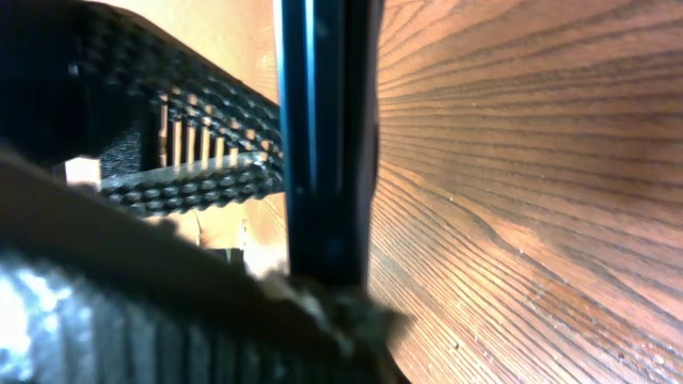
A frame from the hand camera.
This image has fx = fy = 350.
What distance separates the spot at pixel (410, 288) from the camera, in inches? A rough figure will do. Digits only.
10
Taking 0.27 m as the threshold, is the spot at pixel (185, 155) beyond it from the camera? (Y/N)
N.
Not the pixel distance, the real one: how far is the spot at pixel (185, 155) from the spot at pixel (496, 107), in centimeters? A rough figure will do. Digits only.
16
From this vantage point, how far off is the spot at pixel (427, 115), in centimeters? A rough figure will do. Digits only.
24
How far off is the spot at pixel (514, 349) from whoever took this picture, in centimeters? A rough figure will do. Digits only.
18
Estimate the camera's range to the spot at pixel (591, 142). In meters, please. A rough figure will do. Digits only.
0.14
